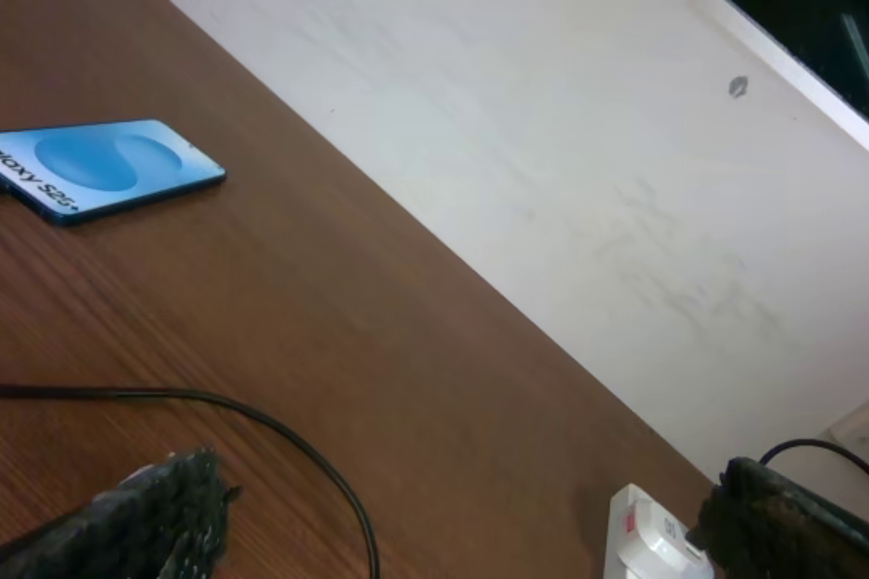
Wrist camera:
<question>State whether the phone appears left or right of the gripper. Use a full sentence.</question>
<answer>To reach the phone, the hand has to go left.</answer>
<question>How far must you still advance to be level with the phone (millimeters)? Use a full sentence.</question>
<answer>The gripper's remaining advance to be level with the phone is 259 mm.</answer>
